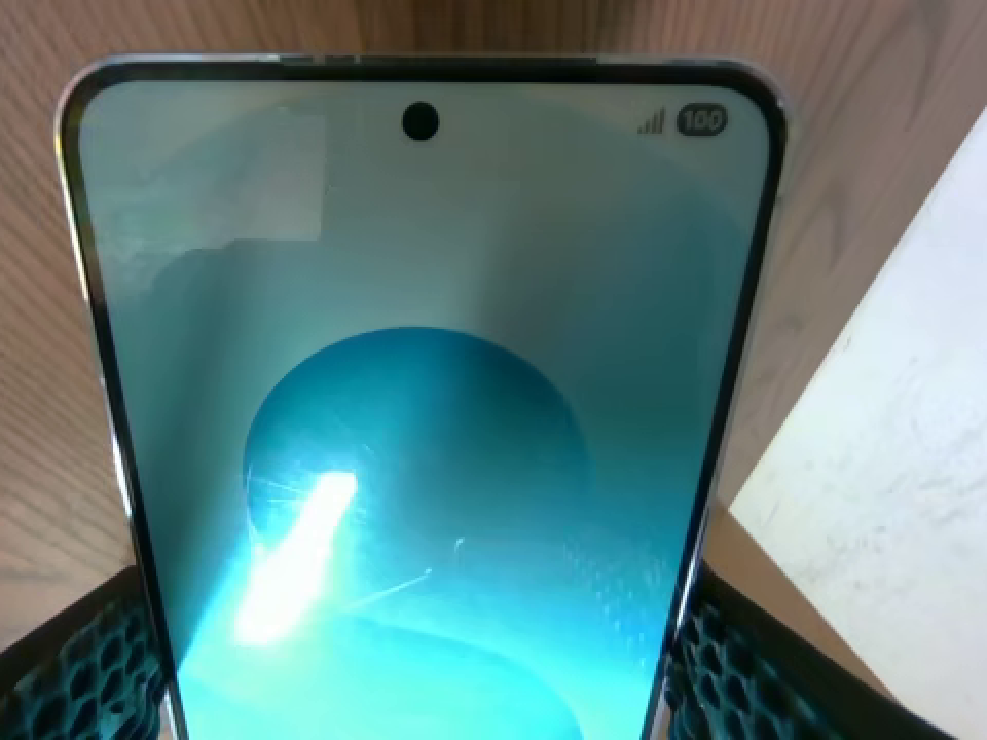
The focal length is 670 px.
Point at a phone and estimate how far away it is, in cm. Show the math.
Position in the image: (424, 253)
Opposite edges: (107, 397), (730, 397)
Size in pixels = 730 - 107 = 623 px
Real size: about 6.9 cm
Depth = focal length * real size / size in pixels = 670 * 6.9 / 623 = 7.4 cm
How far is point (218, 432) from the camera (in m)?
0.076
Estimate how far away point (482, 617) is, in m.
0.085
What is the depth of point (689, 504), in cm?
7.8
